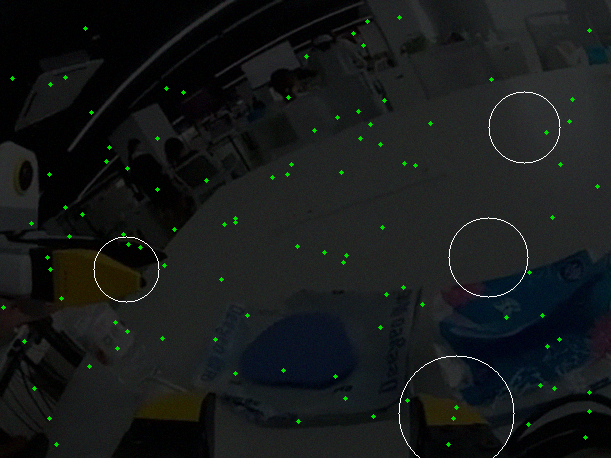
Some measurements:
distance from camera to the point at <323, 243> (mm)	400
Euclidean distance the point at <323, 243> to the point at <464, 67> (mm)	1391
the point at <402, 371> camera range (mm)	170
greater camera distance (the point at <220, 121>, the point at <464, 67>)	point at <220, 121>
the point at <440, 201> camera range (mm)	351
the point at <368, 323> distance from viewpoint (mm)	232
